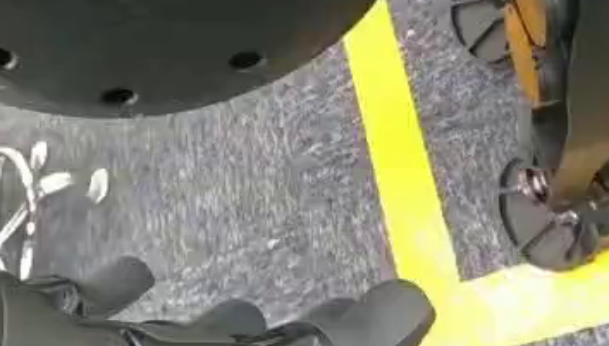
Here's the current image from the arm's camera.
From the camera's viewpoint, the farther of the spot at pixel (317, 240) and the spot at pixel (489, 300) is the spot at pixel (317, 240).
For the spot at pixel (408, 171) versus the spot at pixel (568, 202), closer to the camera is the spot at pixel (568, 202).
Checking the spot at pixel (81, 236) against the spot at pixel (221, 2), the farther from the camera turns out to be the spot at pixel (81, 236).
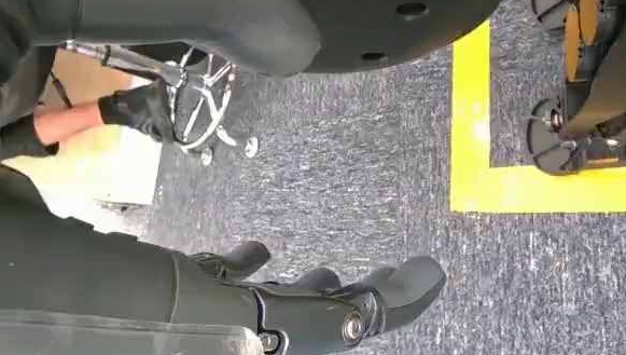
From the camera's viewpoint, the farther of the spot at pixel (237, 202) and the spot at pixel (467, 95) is the spot at pixel (237, 202).
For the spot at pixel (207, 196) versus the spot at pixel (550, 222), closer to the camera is the spot at pixel (550, 222).
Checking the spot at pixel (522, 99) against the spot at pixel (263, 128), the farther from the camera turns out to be the spot at pixel (263, 128).
